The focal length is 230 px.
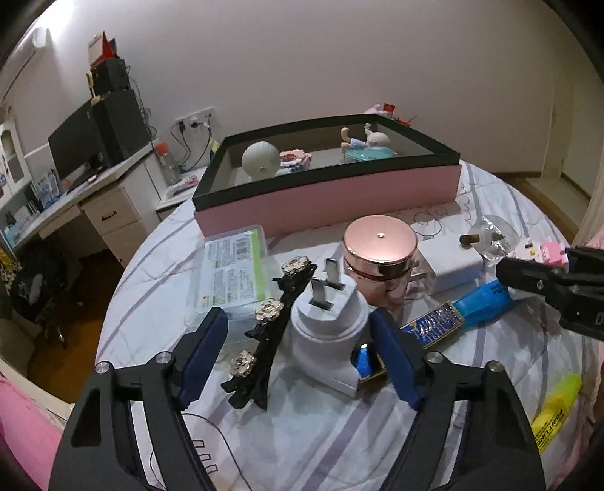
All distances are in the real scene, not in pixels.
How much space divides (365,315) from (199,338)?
0.242 ft

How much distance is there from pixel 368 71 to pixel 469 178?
3.980 ft

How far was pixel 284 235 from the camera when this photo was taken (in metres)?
0.219

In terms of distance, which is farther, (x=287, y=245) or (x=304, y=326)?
(x=287, y=245)

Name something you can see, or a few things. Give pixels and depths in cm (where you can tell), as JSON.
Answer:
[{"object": "white plug adapter", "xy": [328, 329], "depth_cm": 9.6}, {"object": "yellow highlighter", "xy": [555, 412]}, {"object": "rose-gold jar", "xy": [379, 257], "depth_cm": 11.9}, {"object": "blue carton", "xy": [483, 302], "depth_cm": 11.5}, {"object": "green label", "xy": [230, 272], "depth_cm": 15.0}]

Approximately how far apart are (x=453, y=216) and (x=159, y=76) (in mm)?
1460

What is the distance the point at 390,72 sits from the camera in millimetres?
1014

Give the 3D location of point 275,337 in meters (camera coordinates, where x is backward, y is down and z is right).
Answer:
(-0.113, 0.046, -0.011)

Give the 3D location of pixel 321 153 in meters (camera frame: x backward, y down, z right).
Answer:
(-0.362, -0.157, 0.041)

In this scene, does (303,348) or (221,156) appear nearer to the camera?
(303,348)

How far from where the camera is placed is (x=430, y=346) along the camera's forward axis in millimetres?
107

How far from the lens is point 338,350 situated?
0.323 feet

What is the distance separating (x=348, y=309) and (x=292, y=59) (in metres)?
1.339

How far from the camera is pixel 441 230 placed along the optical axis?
0.188 metres

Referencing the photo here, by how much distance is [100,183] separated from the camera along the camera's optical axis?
2.277ft

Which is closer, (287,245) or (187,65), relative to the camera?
(287,245)

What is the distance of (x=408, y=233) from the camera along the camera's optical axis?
0.127m

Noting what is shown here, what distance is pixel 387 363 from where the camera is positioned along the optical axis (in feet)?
0.276
